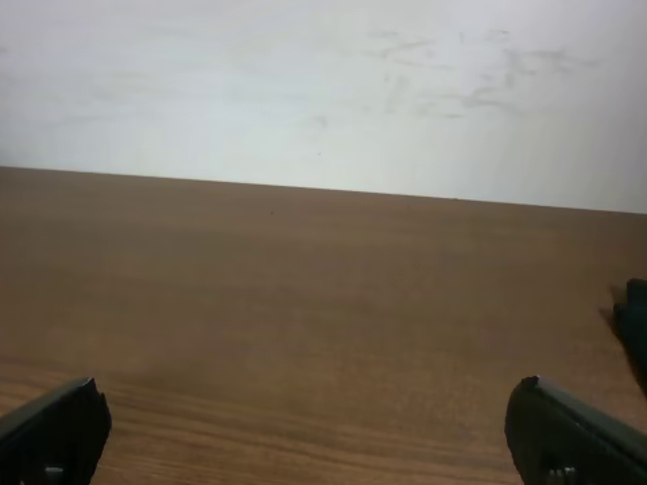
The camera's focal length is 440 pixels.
[request] Depth to pixel (307, 196), please. (Unit: inches)
[reply] about 23.9 in
[request] Depth to pixel (232, 434), please. (Unit: inches)
[reply] about 10.9 in
[request] Depth to pixel (206, 19), please. (Unit: inches)
[reply] about 21.3 in
[request] Depth to pixel (334, 414), please. (Unit: inches)
[reply] about 11.6 in
[request] Depth to pixel (507, 354), please. (Unit: inches)
[reply] about 13.9 in
